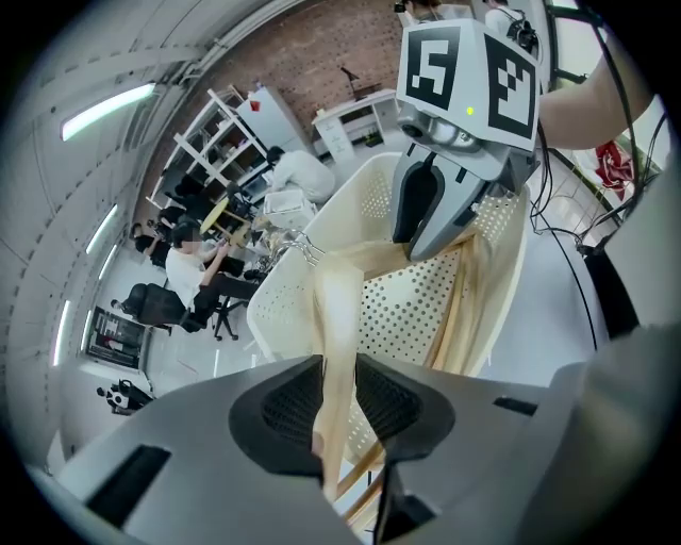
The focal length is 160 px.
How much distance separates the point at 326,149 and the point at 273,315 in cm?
342.6

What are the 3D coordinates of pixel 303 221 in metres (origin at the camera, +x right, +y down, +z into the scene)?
(-0.359, -0.520, 1.542)

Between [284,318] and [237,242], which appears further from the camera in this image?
[237,242]

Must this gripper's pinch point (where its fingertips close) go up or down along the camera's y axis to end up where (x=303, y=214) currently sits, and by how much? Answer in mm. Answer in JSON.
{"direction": "up", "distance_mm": 623}

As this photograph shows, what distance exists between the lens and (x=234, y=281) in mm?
1292

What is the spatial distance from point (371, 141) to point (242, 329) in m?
3.358

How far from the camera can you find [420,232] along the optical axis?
0.444 ft

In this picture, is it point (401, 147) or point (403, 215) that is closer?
point (403, 215)

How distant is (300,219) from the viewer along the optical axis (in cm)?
151.6

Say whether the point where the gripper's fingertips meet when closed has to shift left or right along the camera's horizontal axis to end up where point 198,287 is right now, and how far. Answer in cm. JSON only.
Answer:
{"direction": "left", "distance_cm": 120.2}

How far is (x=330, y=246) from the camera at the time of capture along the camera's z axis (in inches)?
11.13

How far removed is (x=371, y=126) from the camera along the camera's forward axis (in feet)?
7.186

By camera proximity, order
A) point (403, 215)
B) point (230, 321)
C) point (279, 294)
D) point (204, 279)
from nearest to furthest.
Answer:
point (403, 215), point (279, 294), point (204, 279), point (230, 321)

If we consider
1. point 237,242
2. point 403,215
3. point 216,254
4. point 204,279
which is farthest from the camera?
point 237,242

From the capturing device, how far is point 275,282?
232mm

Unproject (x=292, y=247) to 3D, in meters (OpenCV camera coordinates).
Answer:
(-0.071, -0.040, 0.231)

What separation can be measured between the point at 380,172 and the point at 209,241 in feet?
8.022

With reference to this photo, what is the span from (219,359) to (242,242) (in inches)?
64.94

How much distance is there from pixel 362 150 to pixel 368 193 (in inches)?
111.08

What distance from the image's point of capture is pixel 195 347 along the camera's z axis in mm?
1959

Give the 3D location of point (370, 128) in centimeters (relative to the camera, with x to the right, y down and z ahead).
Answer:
(53.3, -253.9, 222.1)

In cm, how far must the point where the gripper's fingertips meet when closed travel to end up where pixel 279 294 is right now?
16.6

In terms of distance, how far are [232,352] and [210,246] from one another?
136.8cm

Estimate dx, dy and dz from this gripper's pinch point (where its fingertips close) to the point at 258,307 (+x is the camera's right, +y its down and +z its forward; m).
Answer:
(-0.128, -0.006, 0.109)

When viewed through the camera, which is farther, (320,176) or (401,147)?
(401,147)

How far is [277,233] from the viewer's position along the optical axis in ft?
5.654

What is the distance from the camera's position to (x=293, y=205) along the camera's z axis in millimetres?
1495
